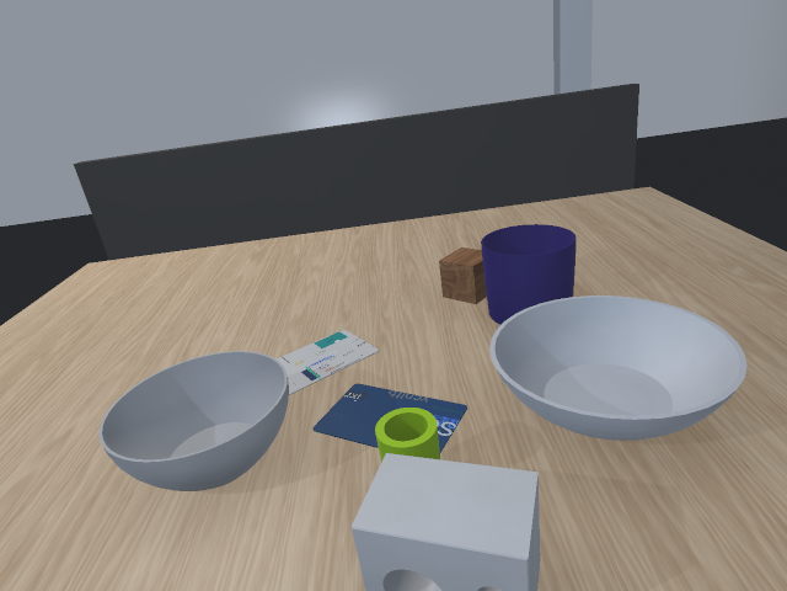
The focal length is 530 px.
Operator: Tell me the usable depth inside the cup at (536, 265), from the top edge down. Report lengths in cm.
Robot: 5.6 cm
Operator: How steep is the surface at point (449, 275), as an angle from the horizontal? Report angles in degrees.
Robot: 90 deg
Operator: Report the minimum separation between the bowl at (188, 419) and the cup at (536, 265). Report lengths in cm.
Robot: 18.0 cm
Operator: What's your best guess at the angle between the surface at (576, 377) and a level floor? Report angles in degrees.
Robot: 1 deg
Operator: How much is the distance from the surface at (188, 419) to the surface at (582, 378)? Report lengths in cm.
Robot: 25.5 cm
